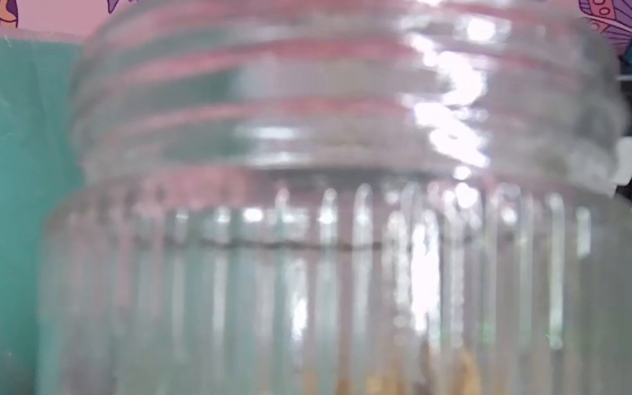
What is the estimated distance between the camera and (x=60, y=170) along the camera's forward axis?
0.984 ft

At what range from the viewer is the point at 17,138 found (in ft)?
0.950

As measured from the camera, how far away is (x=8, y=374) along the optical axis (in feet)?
1.042

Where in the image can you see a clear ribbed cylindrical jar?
[344, 265]

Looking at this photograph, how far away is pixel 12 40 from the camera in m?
0.269

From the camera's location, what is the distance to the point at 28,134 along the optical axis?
0.290 metres

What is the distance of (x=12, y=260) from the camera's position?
0.309 metres
